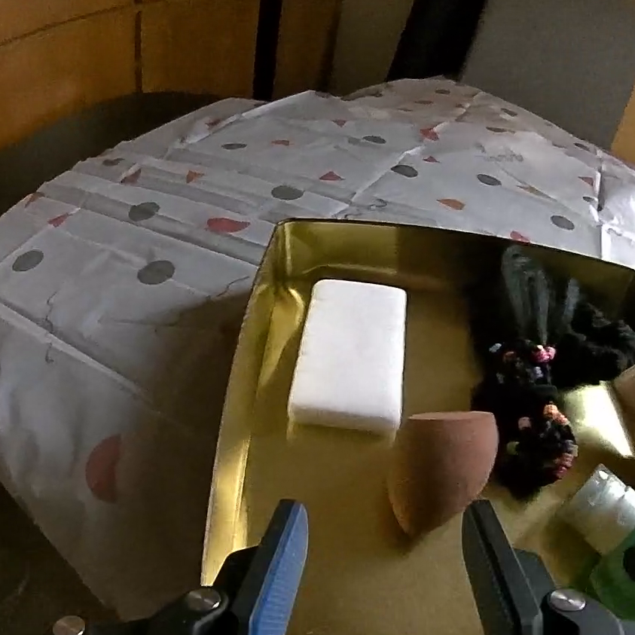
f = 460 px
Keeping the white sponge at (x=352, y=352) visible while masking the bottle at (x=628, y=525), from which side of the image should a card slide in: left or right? Right.
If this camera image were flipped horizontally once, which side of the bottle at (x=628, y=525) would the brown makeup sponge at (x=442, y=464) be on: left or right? Right.
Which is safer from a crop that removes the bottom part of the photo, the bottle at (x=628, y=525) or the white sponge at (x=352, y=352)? The white sponge.
